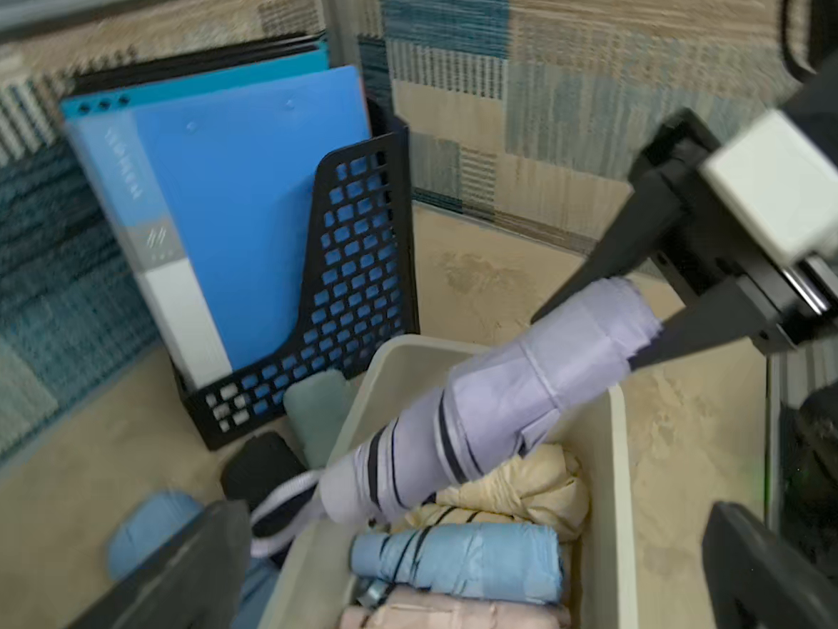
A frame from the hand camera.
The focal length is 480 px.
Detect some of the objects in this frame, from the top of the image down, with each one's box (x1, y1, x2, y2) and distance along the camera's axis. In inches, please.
1. blue folder: [61, 50, 370, 387]; 16.8 in
2. rolled pink umbrella: [253, 278, 661, 556]; 6.9 in

